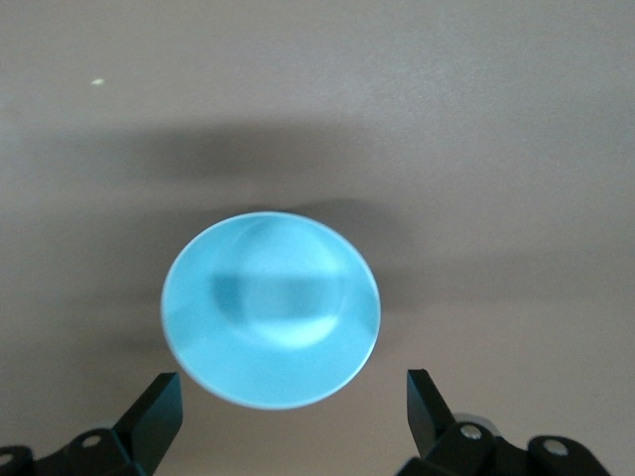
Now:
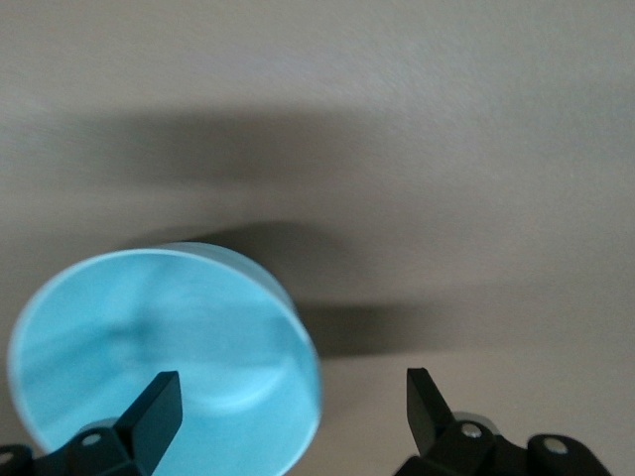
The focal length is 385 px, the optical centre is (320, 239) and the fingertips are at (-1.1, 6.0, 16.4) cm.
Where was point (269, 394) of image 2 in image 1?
[330, 332]
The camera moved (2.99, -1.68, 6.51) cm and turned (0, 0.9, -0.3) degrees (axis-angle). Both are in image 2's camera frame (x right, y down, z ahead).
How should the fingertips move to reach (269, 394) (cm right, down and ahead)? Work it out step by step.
In image 1: (330, 332)
Lens distortion: small
Without the rotation = (330, 332) rotated by (0, -0.9, 0.3) degrees = (323, 332)
Shift in y = 332 - 394 = -62 px
Pixels from centre = 332 - 239 = 93 px
Depth = (focal length * move down - pixels from centre * move ahead) / shift = (385 * (-1.68) - 93 * 6.51) / (-62) = (-646.8 - 605.43) / (-62) = -1252.23 / (-62) = 20.2 cm
Right of the camera = (x - centre x) * depth / focal length = (269 - 320) * 20.2 / 385 = -2.7 cm
Down from the camera = (y - centre y) * depth / focal length = (394 - 239) * 20.2 / 385 = 8.1 cm
From the fingertips = (right, down, depth) - fingertips = (-2.7, 8.1, 20.2) - (-1.1, 6.0, 16.4) = (-1.6, 2.1, 3.8) cm
If I closed now, would that point be between the fingertips? no
